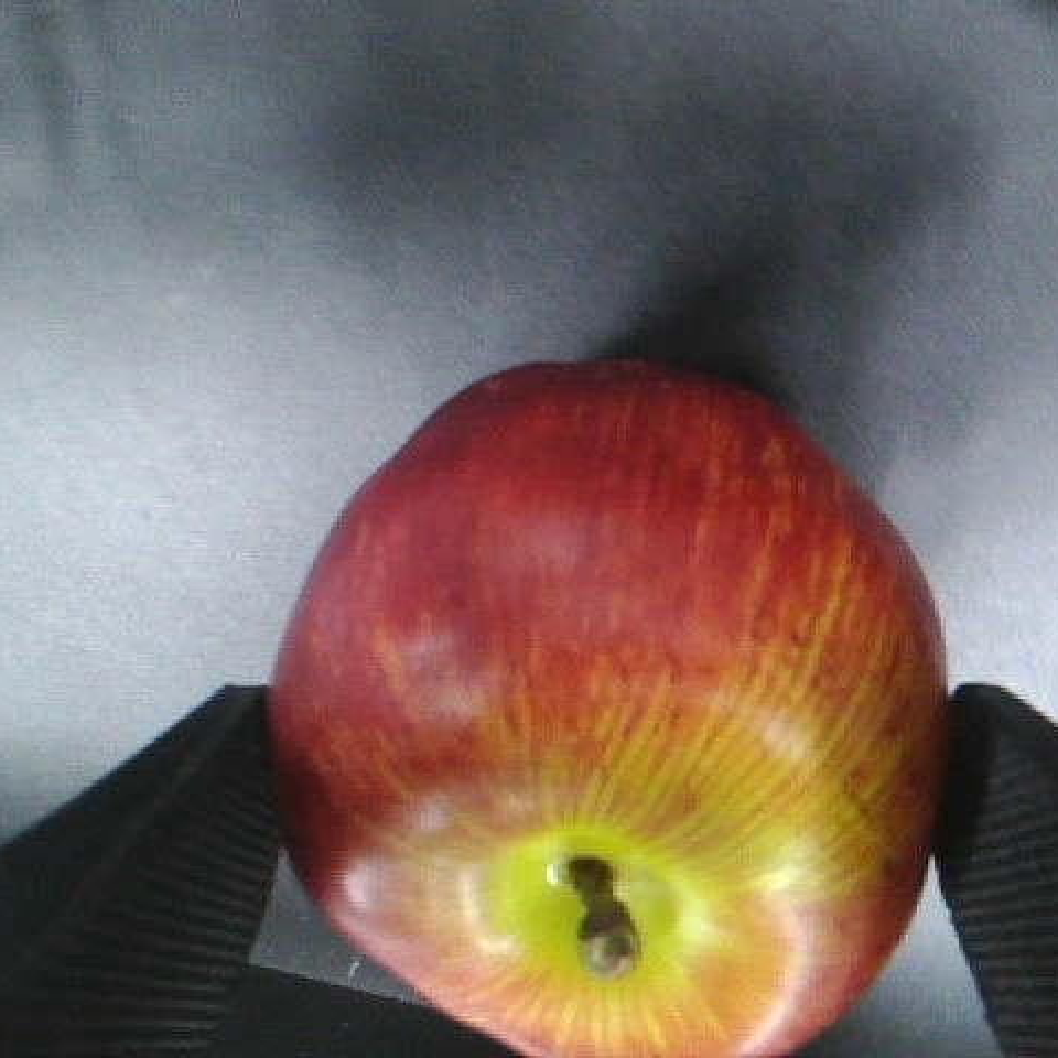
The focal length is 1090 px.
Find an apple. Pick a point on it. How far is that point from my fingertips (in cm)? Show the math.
Where the fingertips would meet: pixel (629, 771), depth ≈ 12.0 cm
Apple: pixel (609, 684), depth ≈ 9.5 cm
Forward = object depth - fingertip depth = 9.5 - 12.0 = -2.5 cm
Right of the fingertips ≈ -0.2 cm
Down from the fingertips ≈ -1.4 cm
Straight-line distance = sqrt(forward^2 + right^2 + down^2) = sqrt((-2.5)^2 + (-0.2)^2 + (-1.4)^2) = 2.9 cm
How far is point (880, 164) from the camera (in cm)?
14.5
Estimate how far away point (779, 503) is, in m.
0.105
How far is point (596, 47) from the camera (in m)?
0.147
